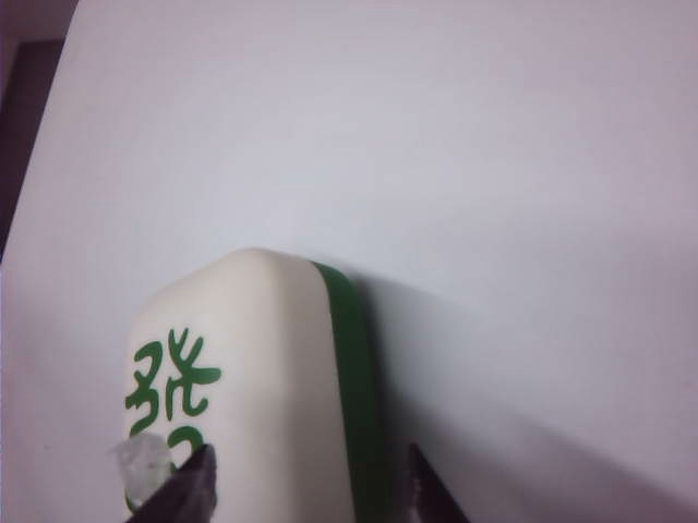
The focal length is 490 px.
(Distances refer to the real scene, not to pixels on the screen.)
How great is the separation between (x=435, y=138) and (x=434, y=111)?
0.039 ft

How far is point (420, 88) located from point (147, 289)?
21.0cm

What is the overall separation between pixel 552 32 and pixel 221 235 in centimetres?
18.5

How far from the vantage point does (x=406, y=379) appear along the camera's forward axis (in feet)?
0.588

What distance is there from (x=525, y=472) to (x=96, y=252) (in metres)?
0.337

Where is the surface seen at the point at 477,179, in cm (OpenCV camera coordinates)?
(4.4, -2.9, 17.7)

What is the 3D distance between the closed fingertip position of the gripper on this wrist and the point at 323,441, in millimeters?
49

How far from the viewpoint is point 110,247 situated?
35.7 centimetres

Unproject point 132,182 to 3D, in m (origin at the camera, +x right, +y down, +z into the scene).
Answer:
(-0.159, -0.055, 0.356)

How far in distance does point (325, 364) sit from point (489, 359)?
0.053 m

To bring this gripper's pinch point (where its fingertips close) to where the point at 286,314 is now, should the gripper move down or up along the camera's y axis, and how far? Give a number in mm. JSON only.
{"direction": "up", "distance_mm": 20}

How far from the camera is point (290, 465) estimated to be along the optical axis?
13.6 centimetres

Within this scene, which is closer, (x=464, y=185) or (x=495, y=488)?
(x=495, y=488)

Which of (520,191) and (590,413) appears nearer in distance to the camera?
(590,413)

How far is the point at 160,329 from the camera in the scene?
17.3cm

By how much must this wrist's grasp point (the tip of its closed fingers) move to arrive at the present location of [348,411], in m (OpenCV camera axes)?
(0.007, 0.010, 0.060)

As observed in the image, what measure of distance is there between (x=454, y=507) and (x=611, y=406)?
7.7 cm

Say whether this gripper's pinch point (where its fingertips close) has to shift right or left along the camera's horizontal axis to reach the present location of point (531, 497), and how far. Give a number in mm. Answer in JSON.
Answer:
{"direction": "right", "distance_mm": 60}

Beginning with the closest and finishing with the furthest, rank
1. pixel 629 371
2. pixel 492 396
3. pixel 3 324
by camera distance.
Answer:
pixel 629 371
pixel 492 396
pixel 3 324

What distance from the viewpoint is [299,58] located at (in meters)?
0.260

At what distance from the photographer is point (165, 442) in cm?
15.6

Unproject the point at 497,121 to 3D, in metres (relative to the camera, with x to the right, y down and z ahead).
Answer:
(0.051, -0.049, 0.177)

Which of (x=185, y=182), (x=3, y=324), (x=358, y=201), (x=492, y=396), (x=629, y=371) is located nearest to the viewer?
(x=629, y=371)

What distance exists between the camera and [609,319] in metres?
0.141

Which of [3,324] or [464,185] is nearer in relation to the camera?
[464,185]

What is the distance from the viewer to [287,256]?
0.170 m

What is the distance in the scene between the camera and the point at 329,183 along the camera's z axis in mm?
226
